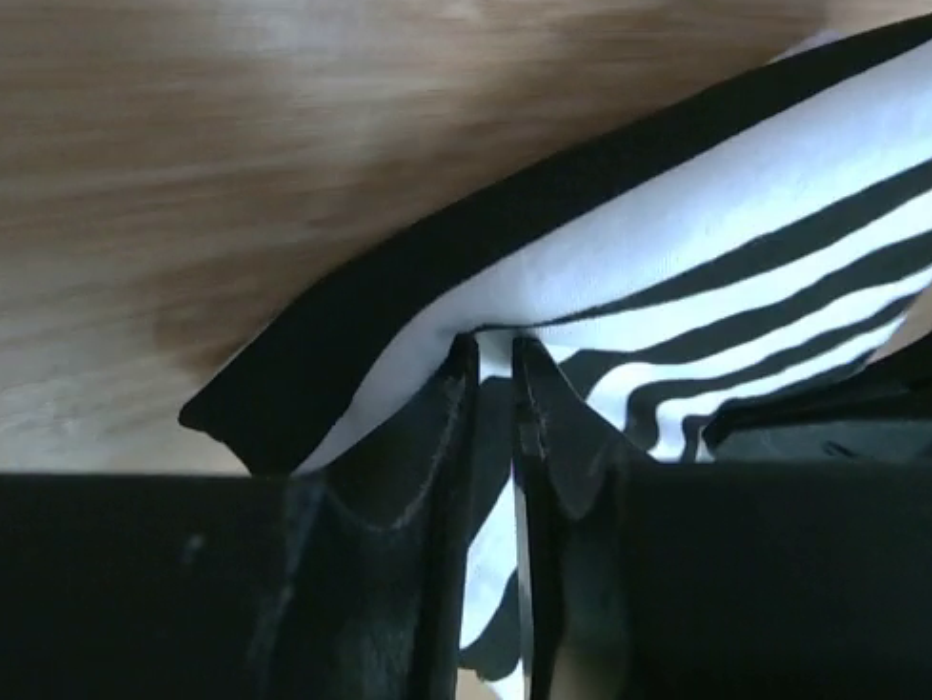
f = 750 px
Input: From where this photo was taken, how far away is the striped cloth at (729, 247)? Roughly is fine.
Output: About 14 cm
Input: hmm, the striped cloth at (729, 247)... left of my hand or right?
Output: Right
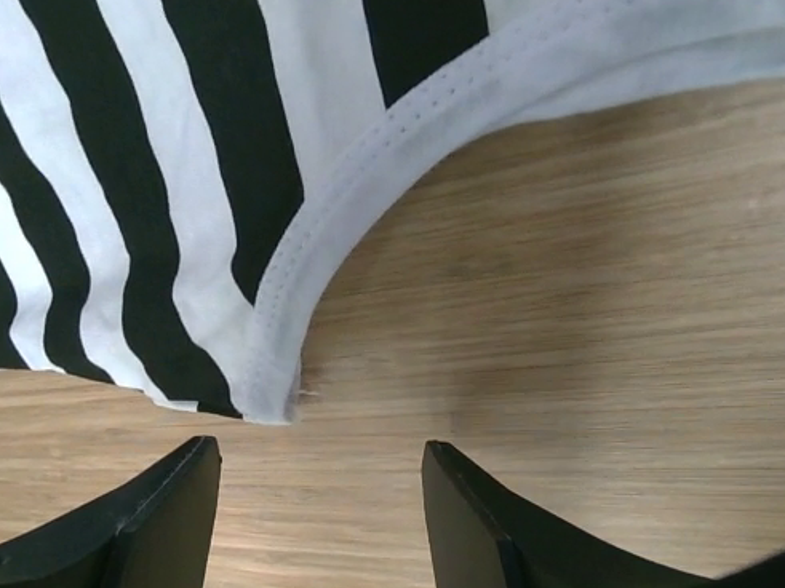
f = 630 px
Input: From where this photo was taken, how far away is the striped cloth at (114, 187)? Roughly is fine.
Output: About 15 cm
Input: hmm, the striped cloth at (114, 187)... left of my hand or right?
Output: Left
